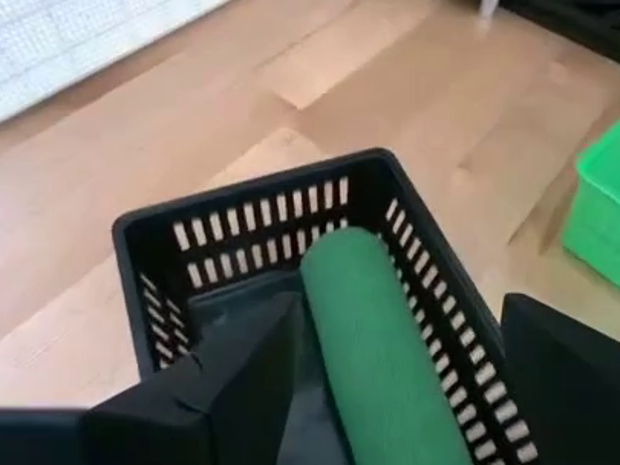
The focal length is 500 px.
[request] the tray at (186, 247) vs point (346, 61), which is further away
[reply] Point (346, 61) is farther.
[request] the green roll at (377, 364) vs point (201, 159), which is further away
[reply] Point (201, 159) is farther.
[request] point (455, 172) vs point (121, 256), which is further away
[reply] Point (455, 172) is farther.
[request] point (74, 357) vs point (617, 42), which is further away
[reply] Point (617, 42) is farther.
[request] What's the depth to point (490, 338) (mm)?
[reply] Roughly 160 millimetres from the viewpoint.
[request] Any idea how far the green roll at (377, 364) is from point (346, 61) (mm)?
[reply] They're about 211 millimetres apart.
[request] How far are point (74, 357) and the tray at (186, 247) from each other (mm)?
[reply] Roughly 65 millimetres.
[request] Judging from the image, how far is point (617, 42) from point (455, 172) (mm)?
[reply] Around 169 millimetres, point to point.
